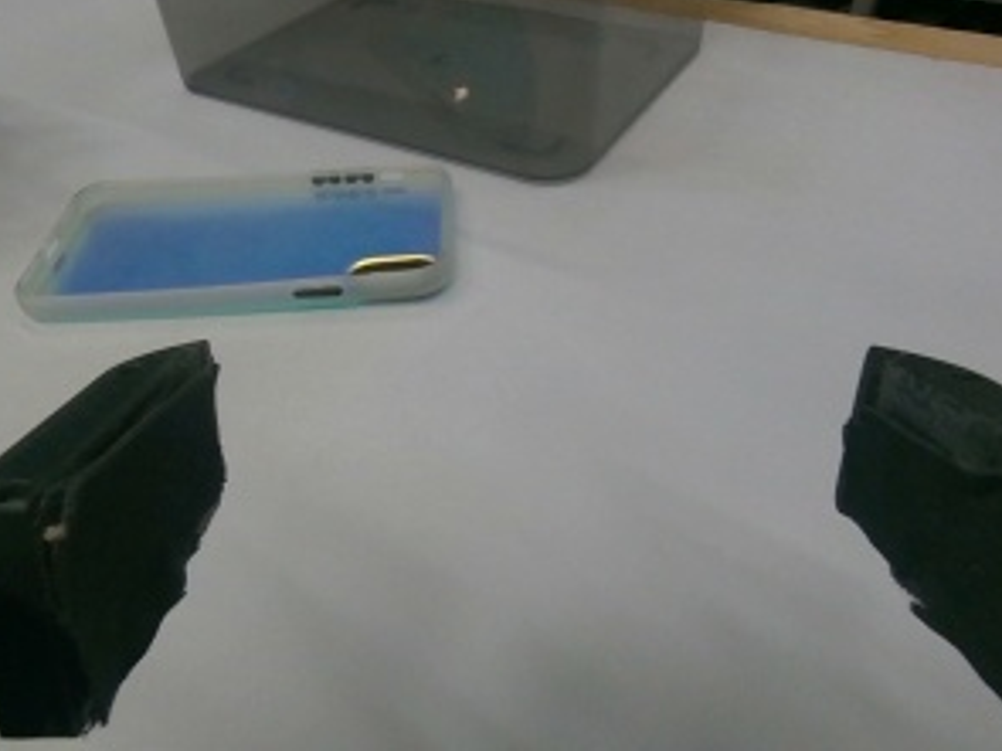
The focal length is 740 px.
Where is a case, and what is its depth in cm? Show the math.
Location: (246, 246)
Edges: (40, 254), (451, 235)
Apparent size = sqrt((451 - 40)^2 + (254 - 235)^2) = 411 px
Physical size ≈ 15.2 cm
Distance from the camera = focal length * physical size / apparent size = 740 * 15.2 / 411 = 27.4 cm
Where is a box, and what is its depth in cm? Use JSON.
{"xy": [433, 45], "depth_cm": 27.3}
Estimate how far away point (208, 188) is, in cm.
30.1
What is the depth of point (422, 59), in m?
0.280
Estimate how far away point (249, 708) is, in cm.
15.1
